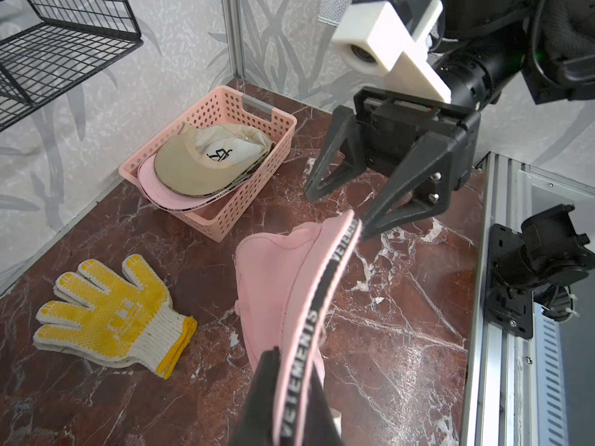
**How far into the scene is the surface at column 566, row 294, counting from the camera, in cm?**
46.7

**how far away is the surface at column 519, row 380 from the camera in this shot
(in cm)**
39.6

**What's the camera's distance to the surface at column 281, row 38, in cm?**
66.1

**Tell me the distance between the surface at column 36, row 331 and the surface at column 566, row 294. (in cm)**
87.8

